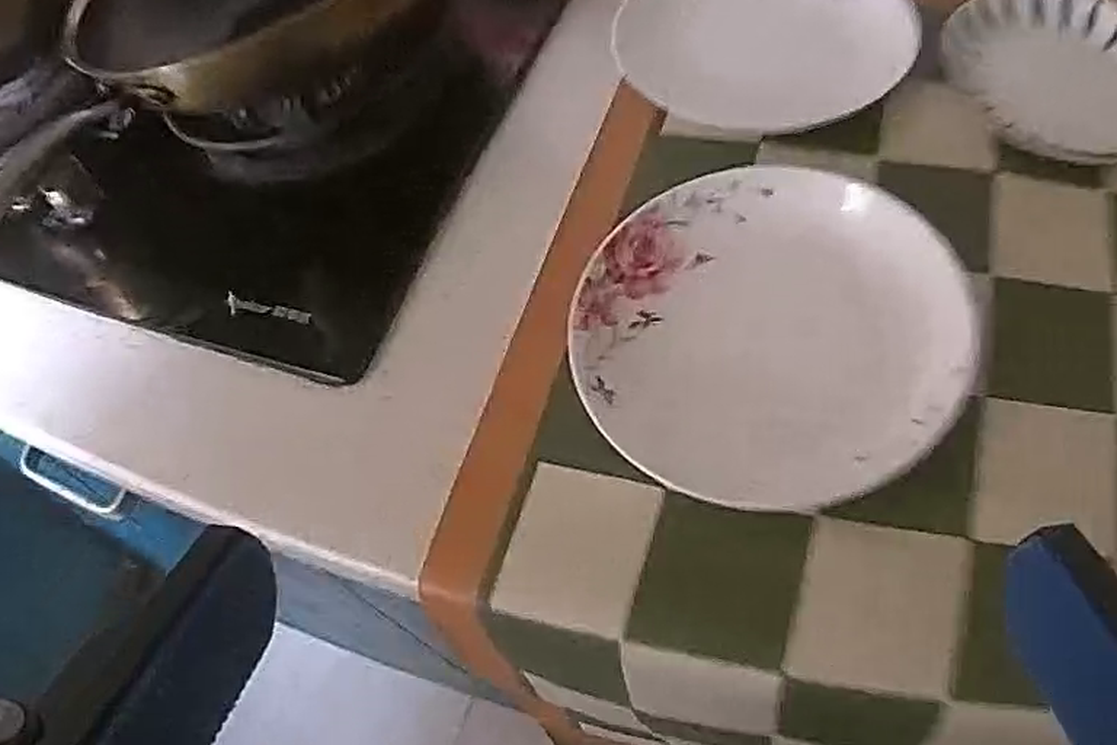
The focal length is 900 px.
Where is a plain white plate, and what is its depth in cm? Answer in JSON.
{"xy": [765, 35], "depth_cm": 62.0}
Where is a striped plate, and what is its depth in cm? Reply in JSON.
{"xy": [1063, 72], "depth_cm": 56.6}
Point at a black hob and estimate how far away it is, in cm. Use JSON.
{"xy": [284, 213], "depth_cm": 56.5}
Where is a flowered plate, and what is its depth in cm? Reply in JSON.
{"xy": [773, 331], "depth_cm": 46.8}
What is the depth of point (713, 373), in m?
0.457
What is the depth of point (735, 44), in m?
0.617
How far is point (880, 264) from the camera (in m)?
0.468
